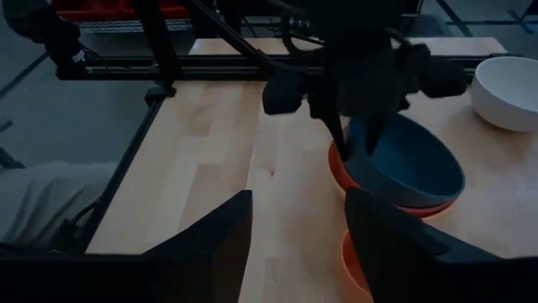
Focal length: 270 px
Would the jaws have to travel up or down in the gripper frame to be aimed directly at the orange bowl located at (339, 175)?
down
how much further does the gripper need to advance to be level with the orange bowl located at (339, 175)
about 202 mm
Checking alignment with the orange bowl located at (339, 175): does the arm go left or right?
right
